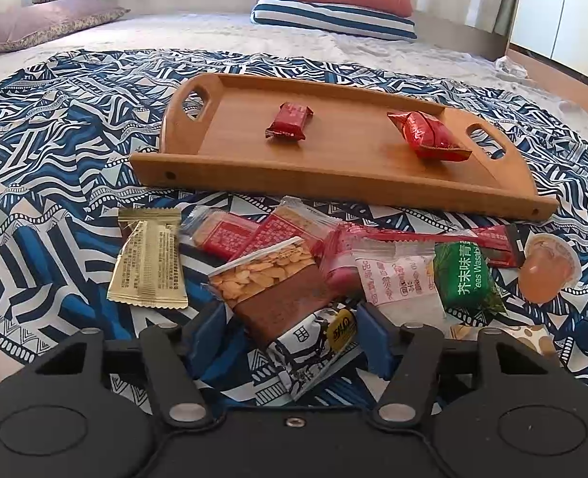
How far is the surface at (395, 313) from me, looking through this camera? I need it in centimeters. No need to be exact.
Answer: About 16 cm
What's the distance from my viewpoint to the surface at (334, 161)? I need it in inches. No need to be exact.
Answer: About 12 in
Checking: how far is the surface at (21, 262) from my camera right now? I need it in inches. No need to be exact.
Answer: About 6 in
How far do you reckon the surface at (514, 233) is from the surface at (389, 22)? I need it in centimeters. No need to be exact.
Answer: About 127 cm
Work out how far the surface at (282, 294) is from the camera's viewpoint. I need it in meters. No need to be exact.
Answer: About 0.17 m
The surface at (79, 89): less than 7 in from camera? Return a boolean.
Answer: False
